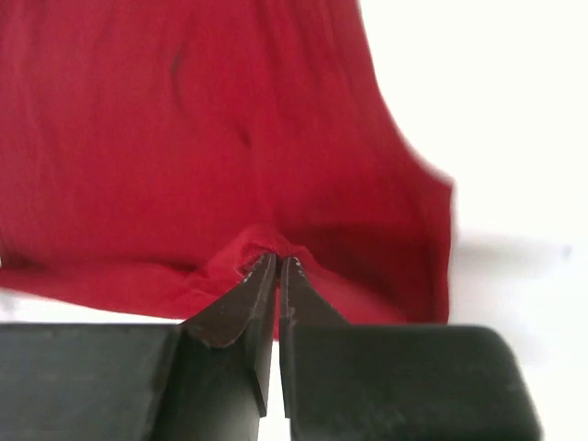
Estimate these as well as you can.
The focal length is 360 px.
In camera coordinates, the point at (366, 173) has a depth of 26.0 cm.
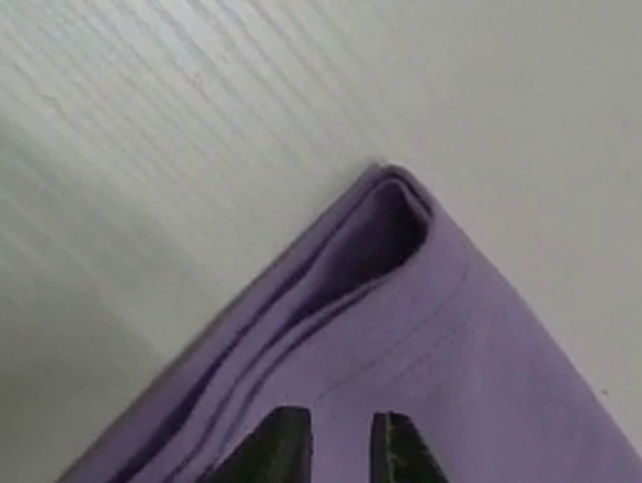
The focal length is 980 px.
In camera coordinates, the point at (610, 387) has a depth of 25.9 cm.
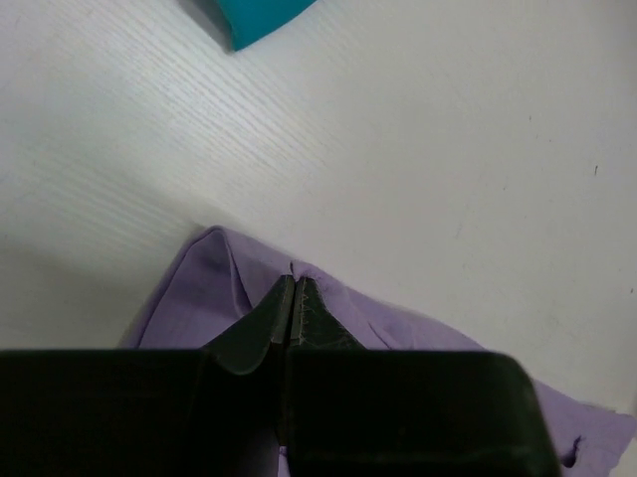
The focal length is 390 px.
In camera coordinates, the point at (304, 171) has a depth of 22.9 cm.
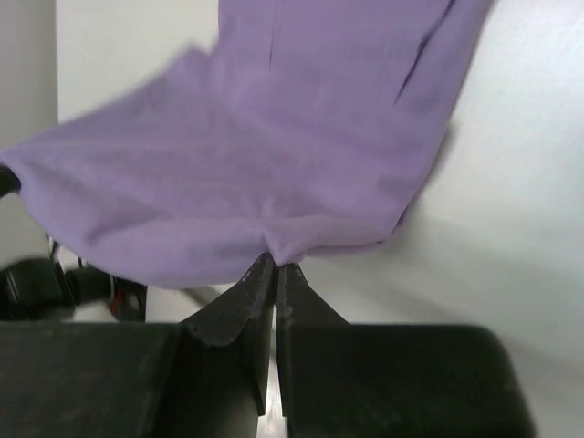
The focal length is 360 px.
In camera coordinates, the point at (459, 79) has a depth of 21.0 cm.
